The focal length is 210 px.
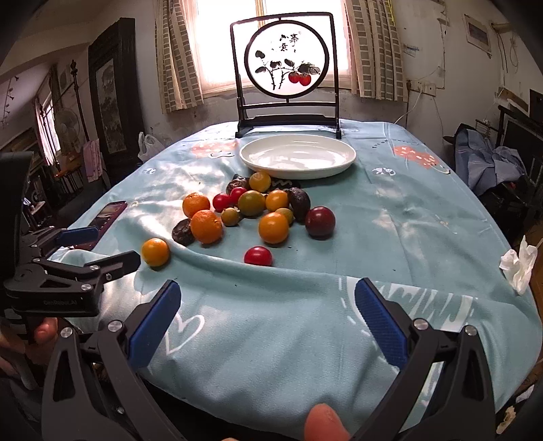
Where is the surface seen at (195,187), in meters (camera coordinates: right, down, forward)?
(-0.153, -0.071, 0.416)

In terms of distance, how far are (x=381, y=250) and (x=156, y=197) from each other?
1.415 feet

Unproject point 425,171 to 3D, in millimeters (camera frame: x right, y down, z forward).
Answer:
(359, -115, 369)

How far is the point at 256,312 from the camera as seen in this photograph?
0.179 meters

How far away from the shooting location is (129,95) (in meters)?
1.195

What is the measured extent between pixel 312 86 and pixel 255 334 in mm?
696

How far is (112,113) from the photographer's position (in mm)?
1232

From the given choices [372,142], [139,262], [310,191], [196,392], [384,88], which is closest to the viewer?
[196,392]

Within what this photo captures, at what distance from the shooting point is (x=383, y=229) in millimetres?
253

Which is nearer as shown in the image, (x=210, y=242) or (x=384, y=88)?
(x=210, y=242)

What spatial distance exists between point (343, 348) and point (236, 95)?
1.473 metres

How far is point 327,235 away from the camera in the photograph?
0.263m

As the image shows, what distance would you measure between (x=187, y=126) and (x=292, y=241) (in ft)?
5.053

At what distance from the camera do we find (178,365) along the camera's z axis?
0.132 meters

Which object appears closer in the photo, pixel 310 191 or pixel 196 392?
pixel 196 392

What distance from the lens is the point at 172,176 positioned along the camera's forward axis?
18.86 inches

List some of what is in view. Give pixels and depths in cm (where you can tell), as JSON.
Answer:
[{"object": "plate", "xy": [298, 157], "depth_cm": 47.3}, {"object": "crumpled tissue", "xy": [518, 266]}, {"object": "red tomato", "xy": [258, 256], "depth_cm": 22.2}]

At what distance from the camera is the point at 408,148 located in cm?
47.3
